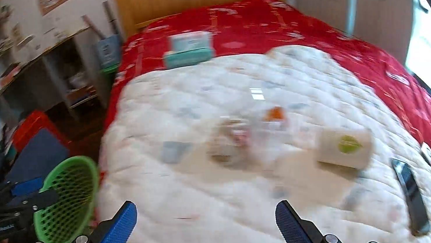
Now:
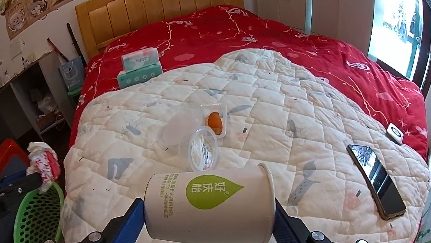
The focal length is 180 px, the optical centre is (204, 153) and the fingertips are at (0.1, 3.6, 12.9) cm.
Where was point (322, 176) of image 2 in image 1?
[372, 186]
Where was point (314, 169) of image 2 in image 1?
[365, 177]
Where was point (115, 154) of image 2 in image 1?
[171, 137]
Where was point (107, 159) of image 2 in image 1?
[162, 141]
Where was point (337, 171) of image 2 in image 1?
[383, 183]
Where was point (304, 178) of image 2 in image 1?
[358, 185]
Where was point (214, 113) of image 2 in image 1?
[279, 108]
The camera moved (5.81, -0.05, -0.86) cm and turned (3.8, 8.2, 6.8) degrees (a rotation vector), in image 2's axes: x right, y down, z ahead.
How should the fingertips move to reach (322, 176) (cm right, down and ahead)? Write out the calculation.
Match in image 1: (372, 186)
Lens distortion: too large to triangulate
Depth by eye: about 21.1 cm
Right of the camera: about 16.5 cm
Down from the camera: about 3.3 cm
From the fingertips = (right, down, depth) - fingertips = (16.5, 3.3, 21.1) - (0.1, 3.6, 12.9) = (16.4, -0.3, 8.2) cm
Would closing now pinch that exact spot? no
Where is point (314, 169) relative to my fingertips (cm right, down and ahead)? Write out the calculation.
Match in image 1: (365, 177)
Lens distortion: too large to triangulate
Depth by eye: about 22.7 cm
Right of the camera: about 16.1 cm
Down from the camera: about 2.3 cm
From the fingertips = (right, down, depth) - fingertips = (16.1, 2.3, 22.7) - (0.1, 3.6, 12.9) = (16.0, -1.3, 9.8) cm
Would closing now pinch that exact spot? no
